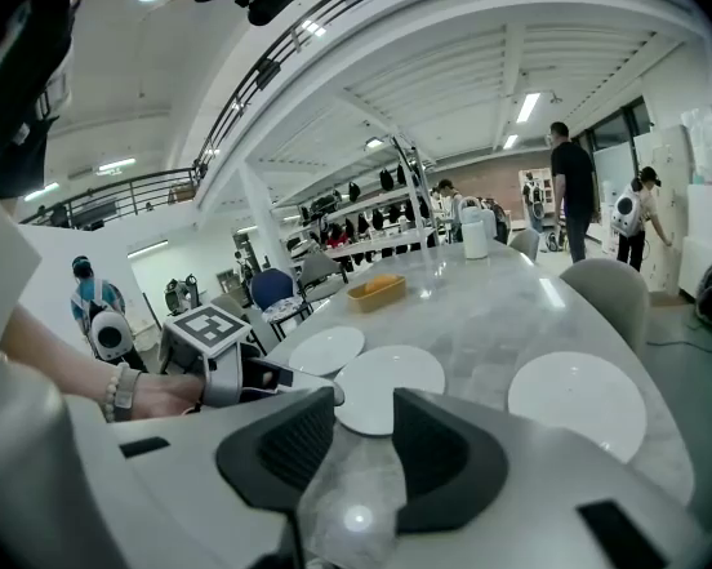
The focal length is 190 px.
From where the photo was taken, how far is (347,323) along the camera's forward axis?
465 millimetres

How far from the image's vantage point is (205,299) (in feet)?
14.03

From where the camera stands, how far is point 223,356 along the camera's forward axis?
0.462 ft

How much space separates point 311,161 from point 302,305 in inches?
132.86

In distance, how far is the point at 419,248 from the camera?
221.7cm

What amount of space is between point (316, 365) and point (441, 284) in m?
0.40

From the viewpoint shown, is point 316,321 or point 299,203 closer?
point 316,321

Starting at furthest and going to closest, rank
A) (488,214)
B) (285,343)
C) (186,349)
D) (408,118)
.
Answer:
1. (408,118)
2. (488,214)
3. (285,343)
4. (186,349)

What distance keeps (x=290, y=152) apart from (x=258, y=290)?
266.8 cm

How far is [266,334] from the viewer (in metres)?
2.44

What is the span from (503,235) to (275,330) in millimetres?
2579

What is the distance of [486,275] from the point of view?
0.48 meters

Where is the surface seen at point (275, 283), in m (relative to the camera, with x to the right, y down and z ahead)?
(-0.820, -0.018, 1.901)

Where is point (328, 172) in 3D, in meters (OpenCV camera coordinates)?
(-0.280, -1.129, 1.810)

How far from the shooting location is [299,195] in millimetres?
2299

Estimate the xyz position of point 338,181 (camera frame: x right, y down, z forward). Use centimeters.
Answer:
(-21.6, -127.2, 225.1)

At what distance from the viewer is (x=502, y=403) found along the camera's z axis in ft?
0.51

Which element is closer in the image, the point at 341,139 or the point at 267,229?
the point at 267,229

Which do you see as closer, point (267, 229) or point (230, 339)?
point (230, 339)

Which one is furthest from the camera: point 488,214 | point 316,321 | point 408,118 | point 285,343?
point 408,118

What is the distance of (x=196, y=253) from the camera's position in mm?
4152

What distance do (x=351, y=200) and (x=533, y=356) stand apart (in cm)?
250.6

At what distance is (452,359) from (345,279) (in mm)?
1758
